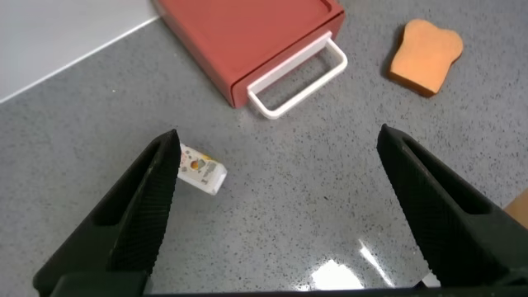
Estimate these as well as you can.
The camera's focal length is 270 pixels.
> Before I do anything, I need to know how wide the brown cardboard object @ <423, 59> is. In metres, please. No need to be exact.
0.08
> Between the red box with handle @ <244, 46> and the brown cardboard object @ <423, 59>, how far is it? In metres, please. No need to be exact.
0.28
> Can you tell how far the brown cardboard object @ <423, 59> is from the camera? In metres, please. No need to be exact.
0.41
